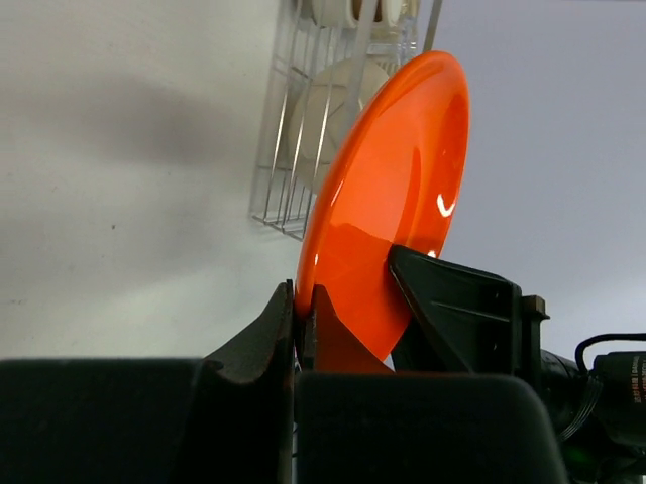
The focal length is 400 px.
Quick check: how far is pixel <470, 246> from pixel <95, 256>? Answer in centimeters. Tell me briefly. Approximately 70.4 centimeters.
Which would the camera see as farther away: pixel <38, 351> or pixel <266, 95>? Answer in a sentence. Pixel <266, 95>, it's more distant.
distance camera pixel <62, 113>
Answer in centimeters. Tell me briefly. Depth: 23.1 centimeters.
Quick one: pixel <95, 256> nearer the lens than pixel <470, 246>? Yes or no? yes
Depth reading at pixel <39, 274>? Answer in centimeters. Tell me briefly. 24.3 centimeters or so.
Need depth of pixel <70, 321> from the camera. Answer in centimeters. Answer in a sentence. I'd say 27.1 centimeters.
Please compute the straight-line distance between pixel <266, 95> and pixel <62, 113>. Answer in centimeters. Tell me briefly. Estimated: 23.2 centimeters.
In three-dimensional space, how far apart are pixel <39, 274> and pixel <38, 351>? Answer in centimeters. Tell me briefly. ~5.3 centimeters
